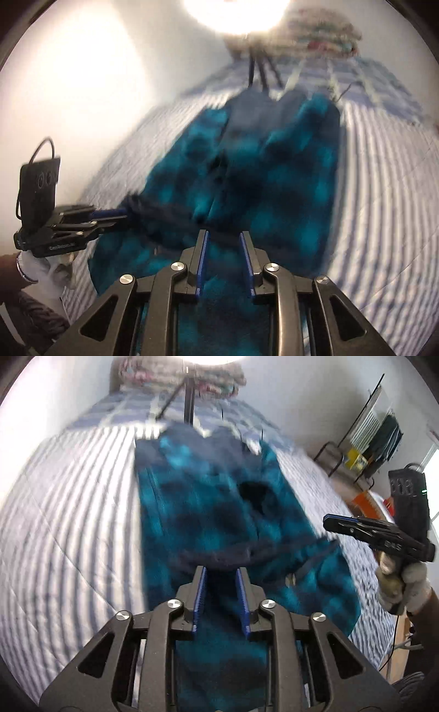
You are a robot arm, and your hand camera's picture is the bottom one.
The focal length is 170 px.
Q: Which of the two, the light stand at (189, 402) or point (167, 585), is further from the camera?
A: The light stand at (189, 402)
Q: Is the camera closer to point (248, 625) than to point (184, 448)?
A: Yep
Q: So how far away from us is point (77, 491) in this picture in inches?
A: 6.8 inches
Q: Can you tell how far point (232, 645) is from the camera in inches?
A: 4.6 inches
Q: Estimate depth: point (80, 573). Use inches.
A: 5.0 inches
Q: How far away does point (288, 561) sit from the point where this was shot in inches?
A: 6.8 inches
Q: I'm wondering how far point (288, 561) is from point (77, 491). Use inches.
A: 11.6 inches
